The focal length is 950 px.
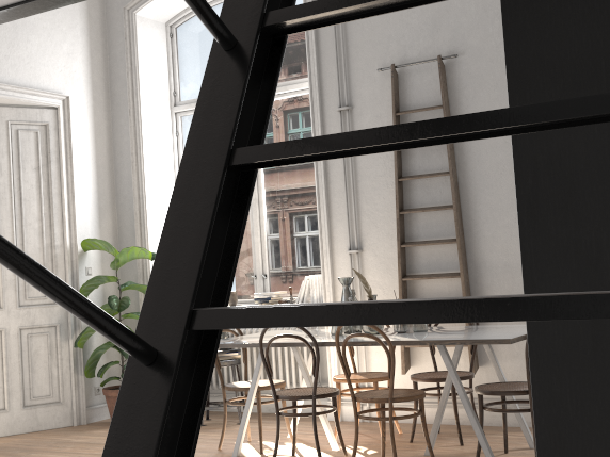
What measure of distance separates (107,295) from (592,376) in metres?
7.38

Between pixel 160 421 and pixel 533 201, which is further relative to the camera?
pixel 533 201

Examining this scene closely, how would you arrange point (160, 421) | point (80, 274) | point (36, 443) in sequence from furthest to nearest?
point (80, 274), point (36, 443), point (160, 421)

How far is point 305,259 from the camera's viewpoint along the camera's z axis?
8.45m

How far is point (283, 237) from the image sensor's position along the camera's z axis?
8567 millimetres

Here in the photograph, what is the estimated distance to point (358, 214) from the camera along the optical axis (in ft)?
25.0

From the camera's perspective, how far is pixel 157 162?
8.88m

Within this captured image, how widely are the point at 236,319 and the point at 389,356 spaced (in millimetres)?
4475

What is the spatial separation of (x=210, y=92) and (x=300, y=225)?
712cm

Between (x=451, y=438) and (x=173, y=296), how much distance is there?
5.76 meters

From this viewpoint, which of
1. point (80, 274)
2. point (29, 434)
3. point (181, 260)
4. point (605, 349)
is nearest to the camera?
point (181, 260)

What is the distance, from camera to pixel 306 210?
8451mm

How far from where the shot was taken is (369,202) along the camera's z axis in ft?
24.9

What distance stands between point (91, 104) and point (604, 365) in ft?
24.9

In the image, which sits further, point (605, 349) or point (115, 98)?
point (115, 98)

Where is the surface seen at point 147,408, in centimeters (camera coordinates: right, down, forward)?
(-19, 22, 114)

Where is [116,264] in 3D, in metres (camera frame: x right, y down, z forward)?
(-1.66, 0.32, 8.24)

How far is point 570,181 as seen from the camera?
1680 mm

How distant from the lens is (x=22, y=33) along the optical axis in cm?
797

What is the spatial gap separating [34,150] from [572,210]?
23.3ft

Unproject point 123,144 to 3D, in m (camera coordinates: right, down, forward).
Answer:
(-1.72, -0.80, 8.83)

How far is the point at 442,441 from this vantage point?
259 inches
